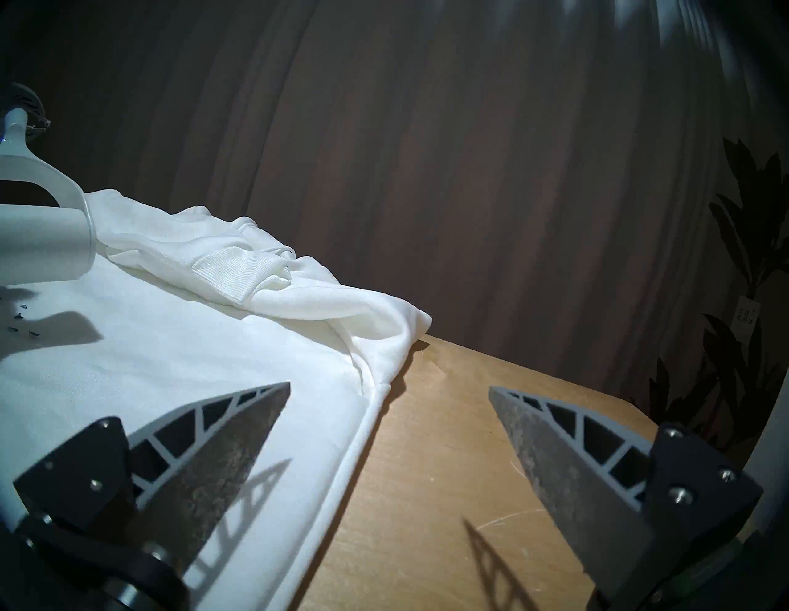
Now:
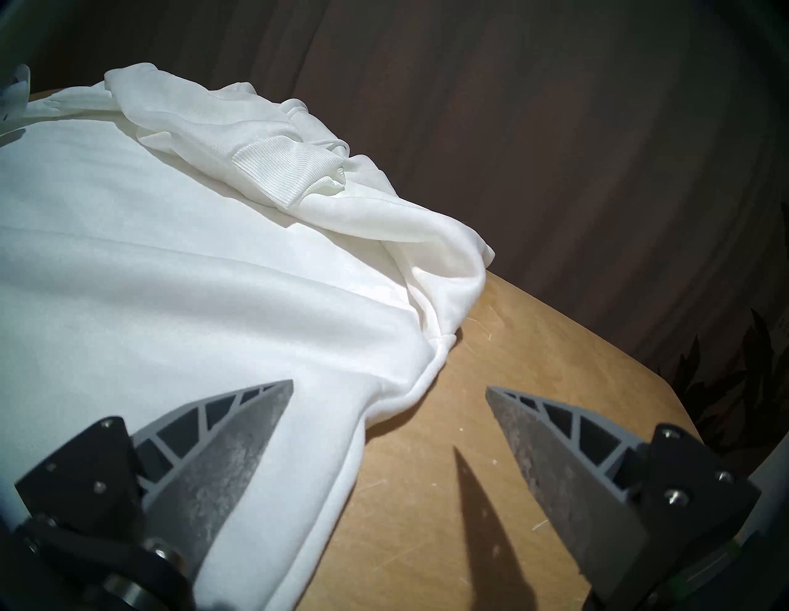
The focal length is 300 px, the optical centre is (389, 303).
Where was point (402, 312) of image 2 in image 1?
[345, 374]
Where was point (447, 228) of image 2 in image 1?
[375, 300]
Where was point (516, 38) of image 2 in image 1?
[429, 140]
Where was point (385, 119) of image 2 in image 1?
[329, 225]
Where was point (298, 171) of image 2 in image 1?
[249, 273]
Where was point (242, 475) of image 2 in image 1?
on the gripper
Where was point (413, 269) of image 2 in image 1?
[352, 338]
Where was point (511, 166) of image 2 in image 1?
[445, 247]
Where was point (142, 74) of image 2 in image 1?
[109, 201]
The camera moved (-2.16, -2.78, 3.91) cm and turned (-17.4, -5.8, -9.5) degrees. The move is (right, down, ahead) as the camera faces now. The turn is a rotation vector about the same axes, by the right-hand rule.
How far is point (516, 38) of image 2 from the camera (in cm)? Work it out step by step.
Same point in image 1: (429, 140)
Lens distortion: too large to triangulate
Estimated depth ~ 68.1 cm
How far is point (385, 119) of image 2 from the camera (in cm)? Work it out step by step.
Same point in image 1: (329, 225)
Lens distortion: too large to triangulate
Estimated depth ~ 86.3 cm
